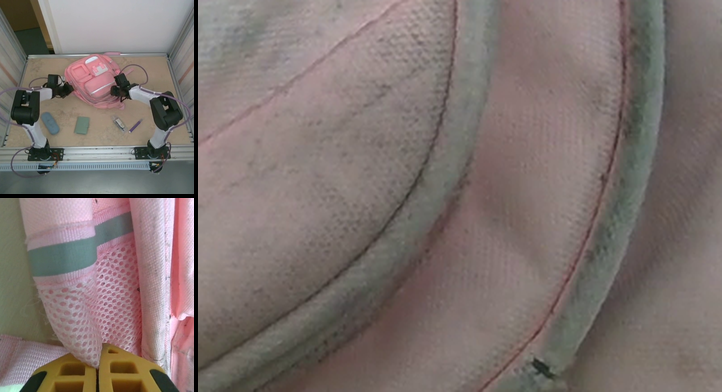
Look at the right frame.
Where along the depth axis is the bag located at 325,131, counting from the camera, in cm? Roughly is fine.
8 cm
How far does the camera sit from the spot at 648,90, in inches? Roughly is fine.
4 in
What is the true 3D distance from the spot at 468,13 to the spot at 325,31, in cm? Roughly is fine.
2 cm
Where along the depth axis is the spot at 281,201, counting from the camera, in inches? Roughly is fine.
3 in
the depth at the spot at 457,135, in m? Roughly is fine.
0.09 m
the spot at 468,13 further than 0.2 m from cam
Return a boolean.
False
